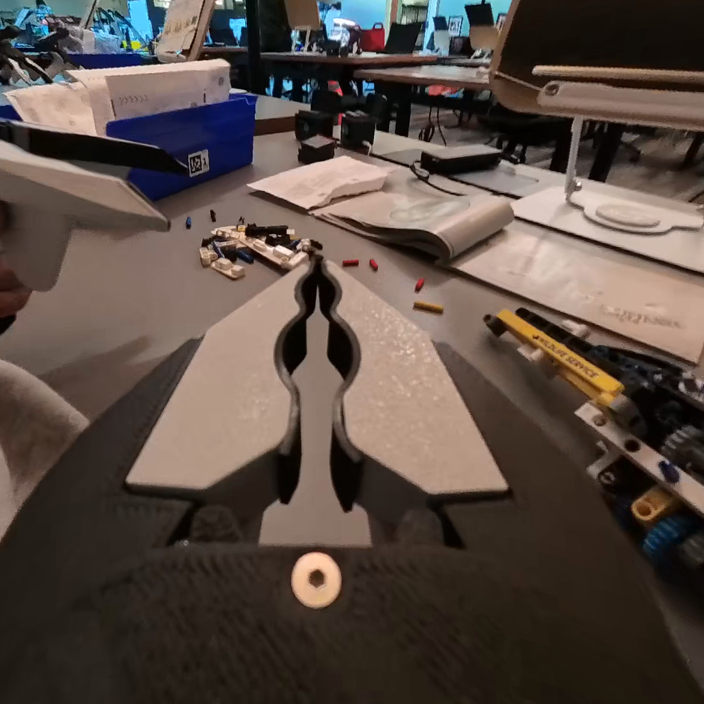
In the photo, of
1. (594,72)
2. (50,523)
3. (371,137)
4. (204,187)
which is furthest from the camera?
(371,137)

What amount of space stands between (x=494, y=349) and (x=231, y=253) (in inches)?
9.61

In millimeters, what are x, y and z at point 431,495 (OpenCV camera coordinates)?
(12, 22, 68)

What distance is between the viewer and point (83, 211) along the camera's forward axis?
0.478 ft

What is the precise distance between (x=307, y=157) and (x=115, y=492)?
26.47 inches

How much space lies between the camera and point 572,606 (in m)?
0.058

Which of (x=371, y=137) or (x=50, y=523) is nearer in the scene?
(x=50, y=523)

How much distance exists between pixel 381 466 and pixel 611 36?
47.2cm

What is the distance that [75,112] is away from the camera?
0.478 metres

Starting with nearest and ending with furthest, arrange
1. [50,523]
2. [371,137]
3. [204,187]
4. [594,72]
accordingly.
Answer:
[50,523] → [594,72] → [204,187] → [371,137]

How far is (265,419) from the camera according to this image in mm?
77

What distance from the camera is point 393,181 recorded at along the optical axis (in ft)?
1.945

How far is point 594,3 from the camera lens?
355 mm

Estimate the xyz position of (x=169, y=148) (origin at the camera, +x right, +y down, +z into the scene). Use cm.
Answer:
(-23.2, -25.6, 46.4)

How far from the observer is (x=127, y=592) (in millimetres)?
51

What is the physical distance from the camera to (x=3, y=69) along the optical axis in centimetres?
118.5

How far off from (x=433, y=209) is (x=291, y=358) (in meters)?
0.379

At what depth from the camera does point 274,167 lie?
2.029ft

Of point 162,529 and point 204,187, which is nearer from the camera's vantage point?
point 162,529

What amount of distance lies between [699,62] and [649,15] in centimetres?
6.1

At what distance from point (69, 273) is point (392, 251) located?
303 millimetres

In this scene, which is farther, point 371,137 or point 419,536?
point 371,137

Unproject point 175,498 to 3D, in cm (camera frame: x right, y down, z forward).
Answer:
(-2.8, 2.2, 6.4)
